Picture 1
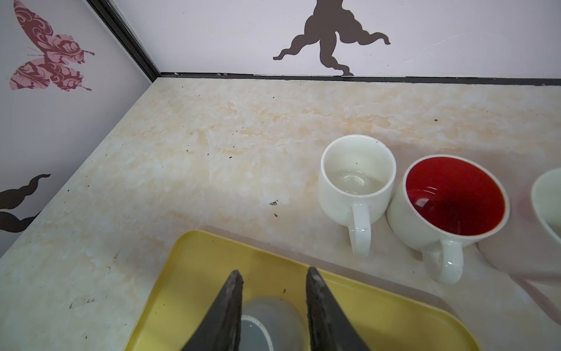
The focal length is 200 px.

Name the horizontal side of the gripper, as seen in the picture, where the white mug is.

right

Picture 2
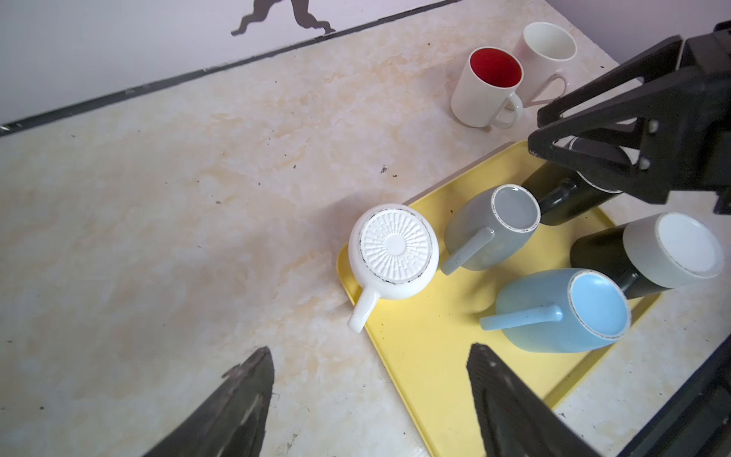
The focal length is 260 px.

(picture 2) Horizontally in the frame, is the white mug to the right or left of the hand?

right

